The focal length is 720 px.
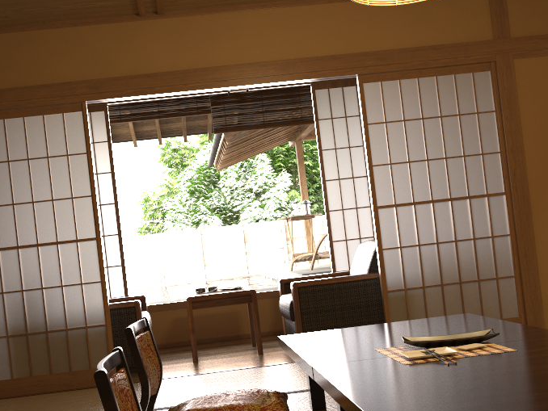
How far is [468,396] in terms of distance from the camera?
1913 millimetres

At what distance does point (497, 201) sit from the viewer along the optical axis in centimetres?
866

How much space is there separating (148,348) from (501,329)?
1555 millimetres

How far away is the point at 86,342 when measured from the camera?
24.6ft

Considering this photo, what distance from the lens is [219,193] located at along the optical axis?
17.9m

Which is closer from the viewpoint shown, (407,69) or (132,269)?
(407,69)

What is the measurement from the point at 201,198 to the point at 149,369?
45.5 feet

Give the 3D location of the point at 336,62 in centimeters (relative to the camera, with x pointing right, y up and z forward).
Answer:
(43, 99, 507)

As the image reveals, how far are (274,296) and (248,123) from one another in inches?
64.2

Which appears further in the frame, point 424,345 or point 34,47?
point 34,47

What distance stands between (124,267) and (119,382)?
14.5 ft

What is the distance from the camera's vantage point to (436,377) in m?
2.20

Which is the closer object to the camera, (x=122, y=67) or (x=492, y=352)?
(x=492, y=352)

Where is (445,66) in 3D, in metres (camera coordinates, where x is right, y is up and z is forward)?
(1.21, 0.98, 5.20)

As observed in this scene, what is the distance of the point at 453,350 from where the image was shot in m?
2.57

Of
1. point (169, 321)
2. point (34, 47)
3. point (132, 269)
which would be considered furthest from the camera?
point (132, 269)

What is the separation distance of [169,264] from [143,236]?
66cm

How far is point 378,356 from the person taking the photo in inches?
106

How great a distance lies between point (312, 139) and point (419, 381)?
9.39m

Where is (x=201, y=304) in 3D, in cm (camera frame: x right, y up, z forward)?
(-55, -76, 542)

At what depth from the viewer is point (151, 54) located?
4932mm

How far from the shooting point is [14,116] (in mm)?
4820

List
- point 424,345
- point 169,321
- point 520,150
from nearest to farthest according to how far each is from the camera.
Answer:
point 424,345
point 520,150
point 169,321
